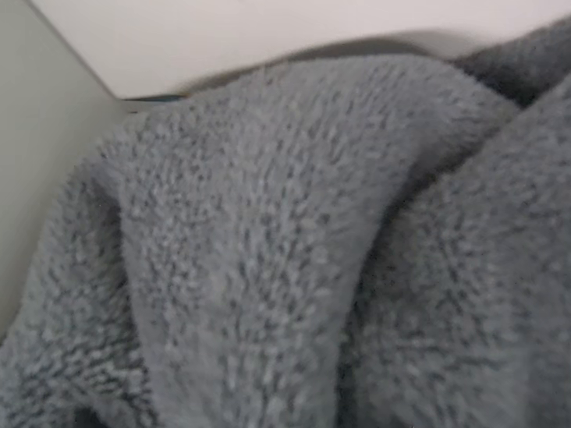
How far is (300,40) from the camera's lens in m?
0.096

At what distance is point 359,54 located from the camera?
0.098 meters

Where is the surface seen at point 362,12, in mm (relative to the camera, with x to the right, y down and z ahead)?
(13, -32, 90)

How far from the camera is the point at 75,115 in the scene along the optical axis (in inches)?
4.04

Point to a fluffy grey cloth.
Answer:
(296, 324)

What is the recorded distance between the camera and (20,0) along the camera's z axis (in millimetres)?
93

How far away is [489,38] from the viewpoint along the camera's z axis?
9.3 cm

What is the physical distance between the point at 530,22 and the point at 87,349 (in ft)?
0.282

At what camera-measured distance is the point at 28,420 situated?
73mm

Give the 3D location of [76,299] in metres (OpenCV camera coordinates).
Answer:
(-0.030, 0.012, 0.077)

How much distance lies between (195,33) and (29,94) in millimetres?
31

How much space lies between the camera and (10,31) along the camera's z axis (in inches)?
3.58

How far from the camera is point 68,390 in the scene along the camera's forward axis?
0.242ft
